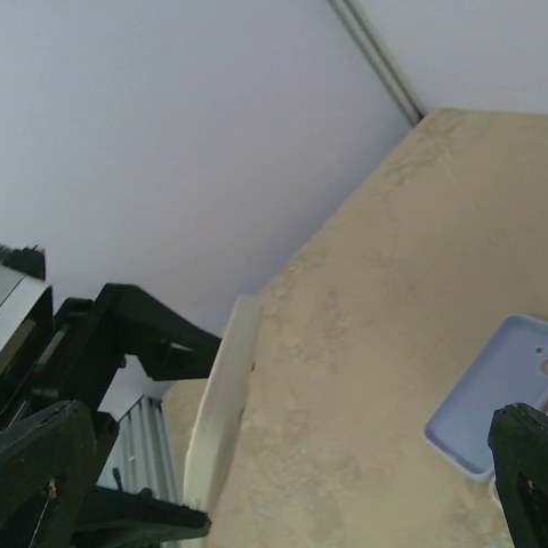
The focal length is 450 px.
[request] Looking at the gripper, is the lilac case seen at [506, 373] off to its left or its right?
[reply] Should be right.
[request] Tell me how much farther the gripper must advance to line up with the lilac case seen at [506, 373].
[reply] 251 mm more.
